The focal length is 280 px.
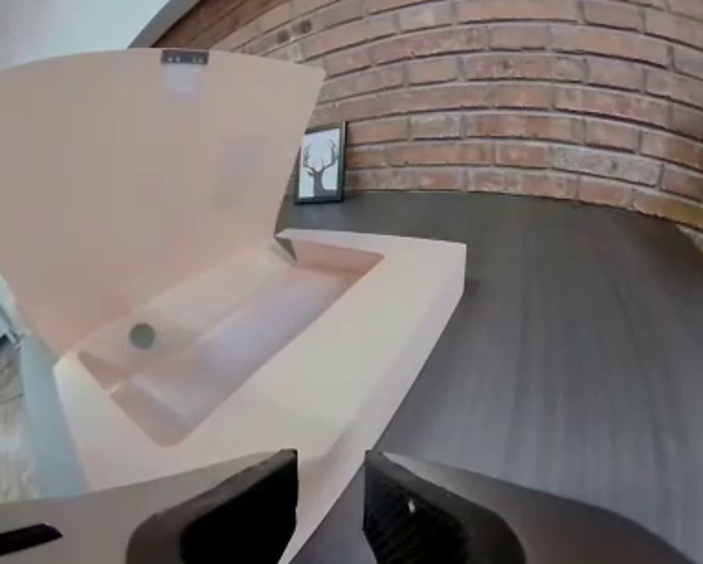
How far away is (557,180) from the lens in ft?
1.654

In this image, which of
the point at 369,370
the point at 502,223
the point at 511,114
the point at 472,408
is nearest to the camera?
the point at 369,370

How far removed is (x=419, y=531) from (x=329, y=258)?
0.274 m

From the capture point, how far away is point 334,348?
15.0 cm

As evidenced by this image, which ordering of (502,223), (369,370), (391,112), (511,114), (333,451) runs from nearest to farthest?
(333,451)
(369,370)
(502,223)
(511,114)
(391,112)

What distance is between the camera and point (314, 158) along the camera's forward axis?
2.308 feet

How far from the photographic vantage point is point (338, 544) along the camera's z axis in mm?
103

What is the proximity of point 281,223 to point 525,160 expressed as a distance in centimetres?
54.0

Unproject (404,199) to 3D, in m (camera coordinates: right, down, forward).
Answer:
(0.121, -0.187, 0.622)

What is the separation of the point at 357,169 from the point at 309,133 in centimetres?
16.3

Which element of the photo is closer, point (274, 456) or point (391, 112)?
point (274, 456)

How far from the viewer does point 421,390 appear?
18.7cm

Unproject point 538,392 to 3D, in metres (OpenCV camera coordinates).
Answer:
(0.134, 0.074, 0.168)

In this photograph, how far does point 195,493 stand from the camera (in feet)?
0.183

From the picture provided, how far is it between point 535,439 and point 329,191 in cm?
66.3

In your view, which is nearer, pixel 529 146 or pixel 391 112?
pixel 529 146

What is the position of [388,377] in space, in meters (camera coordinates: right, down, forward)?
(0.021, 0.053, 0.148)

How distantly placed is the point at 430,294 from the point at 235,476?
167mm

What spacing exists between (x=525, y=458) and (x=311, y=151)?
0.758m

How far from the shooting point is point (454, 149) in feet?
1.903

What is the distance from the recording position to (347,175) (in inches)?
28.74

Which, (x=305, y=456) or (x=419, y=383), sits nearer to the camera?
(x=305, y=456)

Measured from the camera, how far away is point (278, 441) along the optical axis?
0.110 meters
